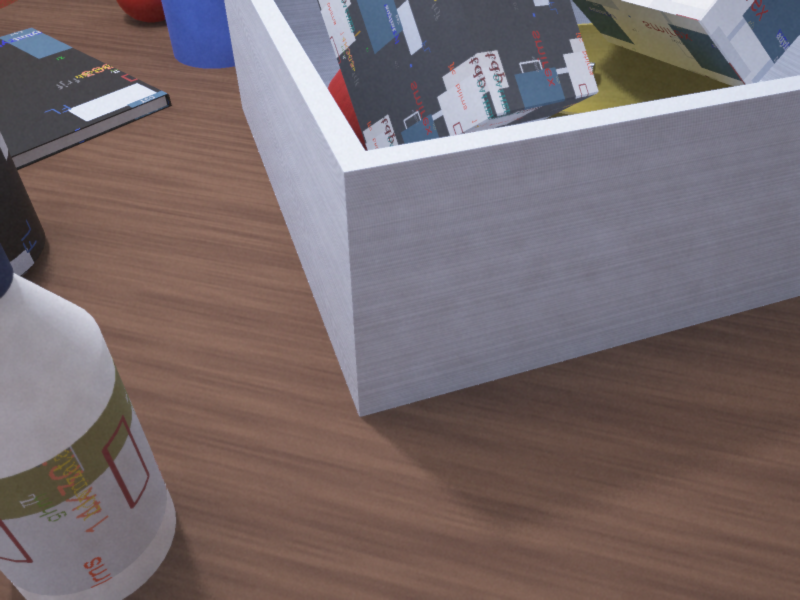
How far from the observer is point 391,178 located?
21.1cm

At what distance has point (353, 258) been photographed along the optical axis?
0.745 feet

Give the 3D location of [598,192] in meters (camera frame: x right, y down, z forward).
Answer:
(0.073, -0.039, 0.246)

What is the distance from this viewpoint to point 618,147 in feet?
0.77

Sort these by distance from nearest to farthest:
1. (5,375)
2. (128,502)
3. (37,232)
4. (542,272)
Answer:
1. (5,375)
2. (128,502)
3. (542,272)
4. (37,232)

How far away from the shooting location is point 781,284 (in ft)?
1.08

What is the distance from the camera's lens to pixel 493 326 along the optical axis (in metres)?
0.28

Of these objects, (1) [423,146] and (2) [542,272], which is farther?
(2) [542,272]

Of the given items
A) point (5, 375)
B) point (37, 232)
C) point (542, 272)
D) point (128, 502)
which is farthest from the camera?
point (37, 232)

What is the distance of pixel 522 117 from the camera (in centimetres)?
29.7

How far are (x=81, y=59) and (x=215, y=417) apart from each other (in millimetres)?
389

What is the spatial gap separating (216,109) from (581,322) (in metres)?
0.33

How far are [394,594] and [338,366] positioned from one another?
10.8 centimetres

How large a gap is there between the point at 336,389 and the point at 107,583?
116 millimetres

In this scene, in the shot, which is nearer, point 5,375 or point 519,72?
point 5,375

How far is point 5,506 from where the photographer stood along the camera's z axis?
0.18m

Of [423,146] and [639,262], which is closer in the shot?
[423,146]

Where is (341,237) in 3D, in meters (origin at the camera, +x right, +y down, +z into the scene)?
(-0.020, -0.022, 0.232)

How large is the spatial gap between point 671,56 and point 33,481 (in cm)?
39.4

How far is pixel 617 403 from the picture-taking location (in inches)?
11.43

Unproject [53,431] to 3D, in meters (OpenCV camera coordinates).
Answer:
(-0.089, 0.034, 0.172)

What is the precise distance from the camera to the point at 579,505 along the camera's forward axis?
25.4 cm

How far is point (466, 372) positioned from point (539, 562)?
0.08 meters
